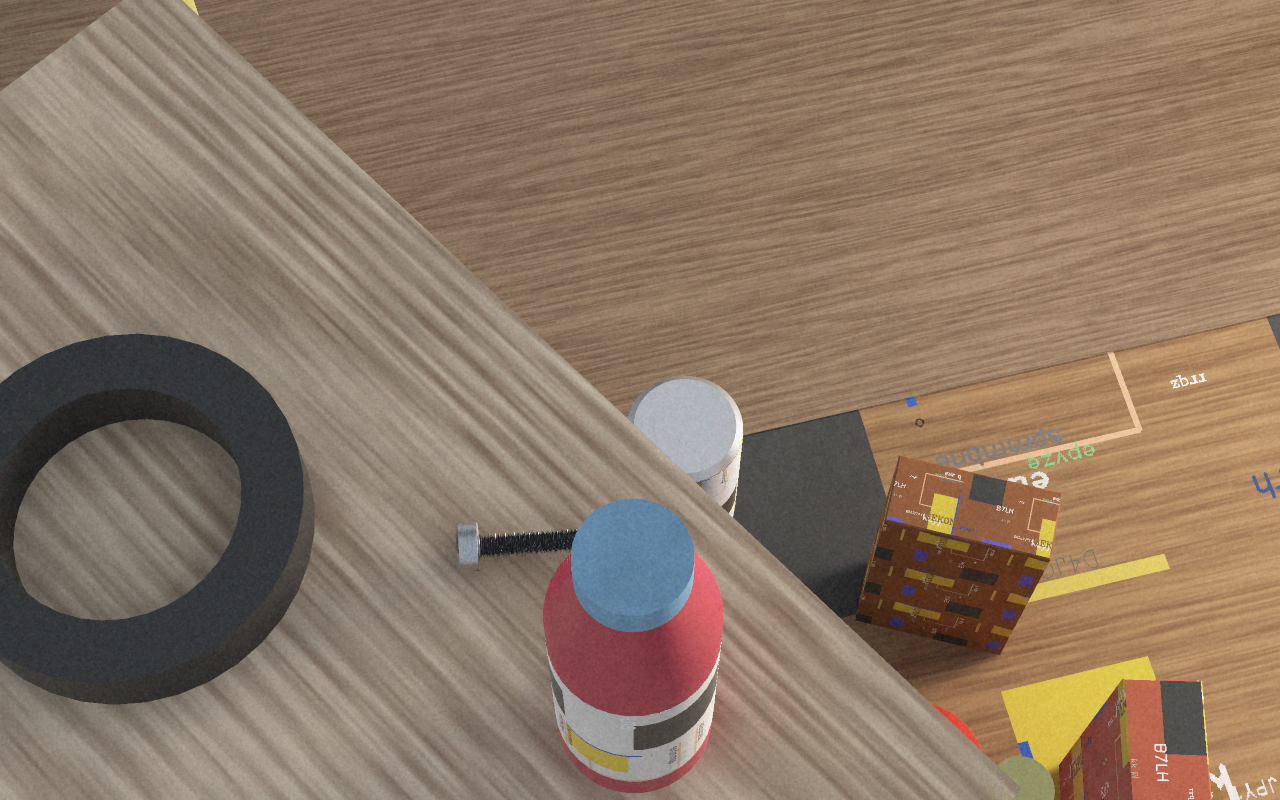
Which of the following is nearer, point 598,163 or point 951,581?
point 951,581

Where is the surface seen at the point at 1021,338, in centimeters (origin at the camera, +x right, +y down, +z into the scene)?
(37.3, -6.0, 204.5)

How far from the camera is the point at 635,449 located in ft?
2.207

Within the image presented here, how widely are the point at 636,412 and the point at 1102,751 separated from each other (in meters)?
0.314

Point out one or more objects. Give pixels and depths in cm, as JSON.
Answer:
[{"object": "bottle", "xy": [633, 647], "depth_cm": 52.0}, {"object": "bolt", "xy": [504, 545], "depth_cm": 64.8}]

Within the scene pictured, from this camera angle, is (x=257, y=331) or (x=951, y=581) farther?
(x=951, y=581)

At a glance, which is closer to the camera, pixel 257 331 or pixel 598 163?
pixel 257 331

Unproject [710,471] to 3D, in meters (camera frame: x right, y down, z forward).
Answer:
(0.039, 0.040, 1.169)

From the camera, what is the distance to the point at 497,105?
215.3 cm

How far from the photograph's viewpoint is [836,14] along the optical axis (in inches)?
86.57

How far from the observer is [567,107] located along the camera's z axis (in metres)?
2.152

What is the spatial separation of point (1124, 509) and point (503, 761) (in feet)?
2.432

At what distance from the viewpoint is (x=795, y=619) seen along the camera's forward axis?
0.649m

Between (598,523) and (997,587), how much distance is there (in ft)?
2.225

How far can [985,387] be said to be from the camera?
1322 millimetres

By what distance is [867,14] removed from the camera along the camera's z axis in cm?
219.9

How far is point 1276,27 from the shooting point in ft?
7.192

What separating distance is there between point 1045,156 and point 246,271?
1543 mm
